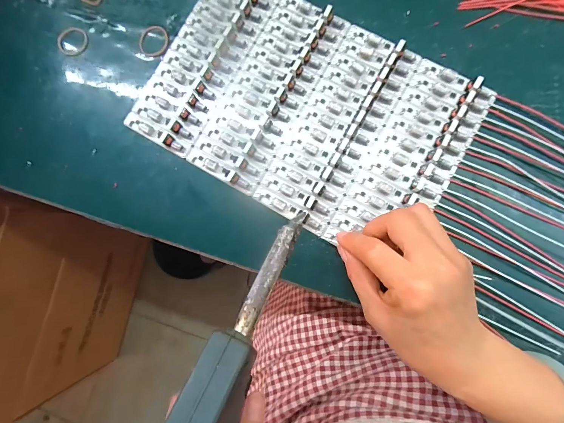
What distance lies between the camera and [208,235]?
0.285 m

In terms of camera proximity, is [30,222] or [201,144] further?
[30,222]

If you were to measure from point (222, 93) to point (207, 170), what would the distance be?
0.252 feet

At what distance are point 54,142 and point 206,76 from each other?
6.72 inches

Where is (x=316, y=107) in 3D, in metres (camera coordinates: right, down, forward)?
(0.033, -0.099, 0.286)

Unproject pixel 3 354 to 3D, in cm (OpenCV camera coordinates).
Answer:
(-55.1, 28.3, 59.5)

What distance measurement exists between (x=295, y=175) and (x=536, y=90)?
9.14 inches

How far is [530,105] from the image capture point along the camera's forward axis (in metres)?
0.275

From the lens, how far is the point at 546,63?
270 mm

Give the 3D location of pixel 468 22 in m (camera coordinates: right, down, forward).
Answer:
(0.176, -0.178, 0.282)

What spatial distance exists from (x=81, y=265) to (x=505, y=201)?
83.5cm

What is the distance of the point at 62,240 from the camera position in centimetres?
65.3

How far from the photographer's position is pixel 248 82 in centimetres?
29.3

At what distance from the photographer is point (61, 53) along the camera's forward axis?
0.316m

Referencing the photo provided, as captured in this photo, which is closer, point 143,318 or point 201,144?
point 201,144

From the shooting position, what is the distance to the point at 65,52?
1.033ft

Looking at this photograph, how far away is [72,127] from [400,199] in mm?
335

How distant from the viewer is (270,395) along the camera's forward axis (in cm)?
36.1

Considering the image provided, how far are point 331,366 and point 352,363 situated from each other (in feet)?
0.076

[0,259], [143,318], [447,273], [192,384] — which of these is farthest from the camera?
[143,318]

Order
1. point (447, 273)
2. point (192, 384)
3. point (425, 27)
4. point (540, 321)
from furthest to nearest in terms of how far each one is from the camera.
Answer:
point (425, 27)
point (540, 321)
point (447, 273)
point (192, 384)

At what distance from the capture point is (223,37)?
0.290 m
